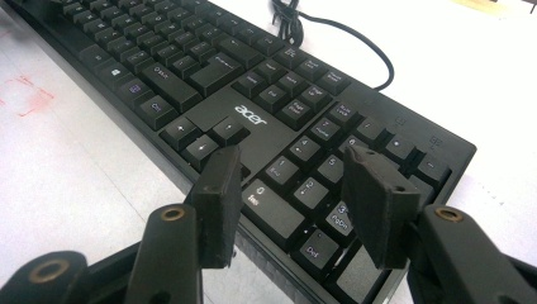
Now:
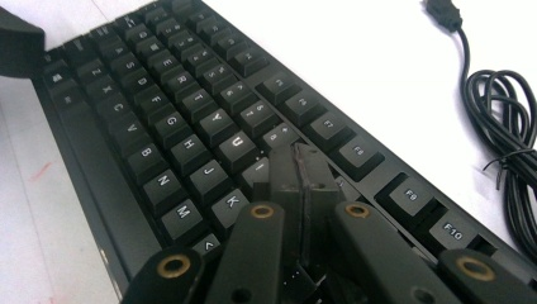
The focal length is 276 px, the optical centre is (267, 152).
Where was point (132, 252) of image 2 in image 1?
[71, 41]
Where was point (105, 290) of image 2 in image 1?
[56, 72]
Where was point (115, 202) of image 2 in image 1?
[60, 28]
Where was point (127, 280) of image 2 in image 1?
[69, 53]
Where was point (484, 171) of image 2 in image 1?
[274, 24]
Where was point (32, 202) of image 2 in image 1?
[0, 45]
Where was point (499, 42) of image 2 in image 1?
out of view
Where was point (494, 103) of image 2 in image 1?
out of view
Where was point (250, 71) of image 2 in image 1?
out of view
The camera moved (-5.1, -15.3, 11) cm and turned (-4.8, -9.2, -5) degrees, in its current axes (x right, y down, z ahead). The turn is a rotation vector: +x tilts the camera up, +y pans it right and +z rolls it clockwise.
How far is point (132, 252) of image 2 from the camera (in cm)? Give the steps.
Match in image 1: (71, 41)
Lens distortion: small
Corrected for the turn = (71, 41) rotated by (4.8, 9.2, 5) degrees = (136, 11)
Disparity in y = 11 − 252 = -241 px
Pixels from centre = 11 − 152 = -141 px
Depth = (focal length × move down − pixels from centre × move ahead) / disparity = (276 × (-15.3) − (-141) × 11) / (-241) = (-4222.8 − (-1551)) / (-241) = -2671.8 / (-241) = 11.1 cm
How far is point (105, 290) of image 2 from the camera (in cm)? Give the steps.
Match in image 1: (56, 72)
Lens distortion: small
Corrected for the turn = (56, 72) rotated by (4.8, 9.2, 5) degrees = (122, 40)
Disparity in y = 40 − 290 = -250 px
Pixels from centre = 40 − 152 = -112 px
Depth = (focal length × move down − pixels from centre × move ahead) / disparity = (276 × (-15.3) − (-112) × 11) / (-250) = (-4222.8 − (-1232)) / (-250) = -2990.8 / (-250) = 12.0 cm
